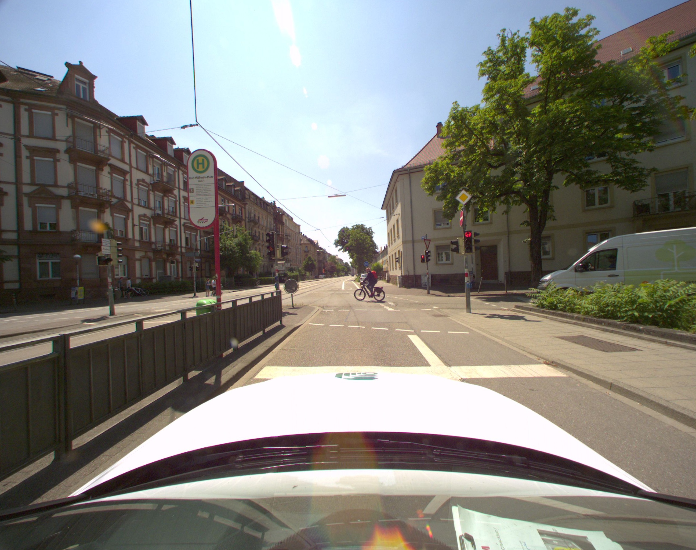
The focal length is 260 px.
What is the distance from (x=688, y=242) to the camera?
758 centimetres

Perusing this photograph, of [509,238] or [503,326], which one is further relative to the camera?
[509,238]

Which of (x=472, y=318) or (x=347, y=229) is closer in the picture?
(x=472, y=318)

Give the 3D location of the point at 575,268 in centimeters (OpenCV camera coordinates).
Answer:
(804, -18, 939)

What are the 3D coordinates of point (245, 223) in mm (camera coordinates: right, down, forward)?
(-21011, -9655, 51027)

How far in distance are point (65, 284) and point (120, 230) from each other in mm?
6218

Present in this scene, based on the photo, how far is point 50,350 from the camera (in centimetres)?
585

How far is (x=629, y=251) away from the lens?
8.42 meters

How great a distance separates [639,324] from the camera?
547cm

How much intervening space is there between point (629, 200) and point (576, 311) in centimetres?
1453

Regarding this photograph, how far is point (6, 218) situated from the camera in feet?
63.8

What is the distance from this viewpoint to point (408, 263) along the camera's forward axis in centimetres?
2313

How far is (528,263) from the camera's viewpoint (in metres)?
19.1

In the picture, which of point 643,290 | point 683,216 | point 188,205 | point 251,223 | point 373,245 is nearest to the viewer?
point 188,205

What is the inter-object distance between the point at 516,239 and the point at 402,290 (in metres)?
9.23

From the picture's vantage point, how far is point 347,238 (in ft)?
198

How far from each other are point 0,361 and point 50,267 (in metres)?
22.8

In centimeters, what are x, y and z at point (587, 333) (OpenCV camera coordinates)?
(528, 133, 586)

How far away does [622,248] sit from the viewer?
8488mm

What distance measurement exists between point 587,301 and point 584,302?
10cm

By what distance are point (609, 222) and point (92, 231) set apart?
38.7 metres

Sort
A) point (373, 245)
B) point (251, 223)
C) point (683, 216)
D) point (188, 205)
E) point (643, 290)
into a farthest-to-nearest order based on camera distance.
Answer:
point (373, 245) > point (251, 223) > point (683, 216) > point (643, 290) > point (188, 205)

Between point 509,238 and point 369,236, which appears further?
point 369,236
